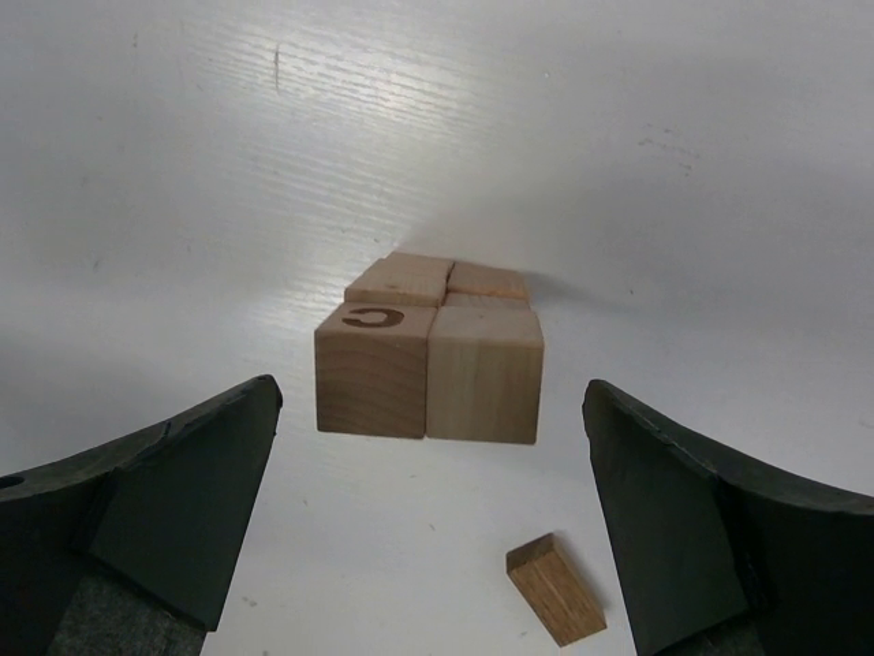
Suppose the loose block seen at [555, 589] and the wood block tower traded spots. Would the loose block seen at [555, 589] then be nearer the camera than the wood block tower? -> yes
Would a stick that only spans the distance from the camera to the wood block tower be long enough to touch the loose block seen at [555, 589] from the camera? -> no
